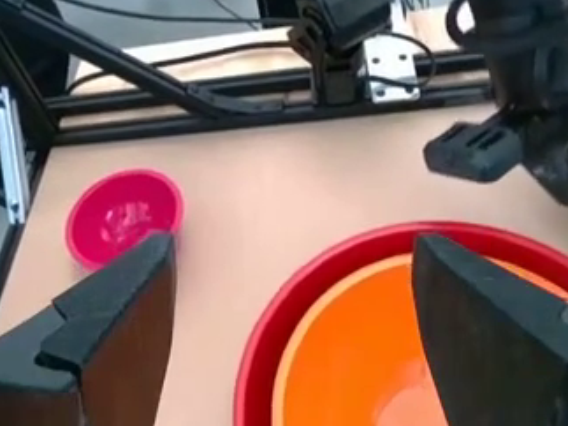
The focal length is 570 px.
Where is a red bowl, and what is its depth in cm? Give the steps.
Position in the image: (131, 205)
Opposite edges: (66, 239), (178, 188)
Apparent span = sqrt((178 - 66)^2 + (239 - 188)^2) = 123 px
Physical span: about 12.1 cm
Depth = focal length * physical span / apparent span = 570 * 12.1 / 123 = 56.1 cm
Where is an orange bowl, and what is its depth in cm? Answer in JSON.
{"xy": [338, 416], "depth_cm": 40.3}
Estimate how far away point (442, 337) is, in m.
0.088
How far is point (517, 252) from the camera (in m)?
0.394
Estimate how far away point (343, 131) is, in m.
0.652
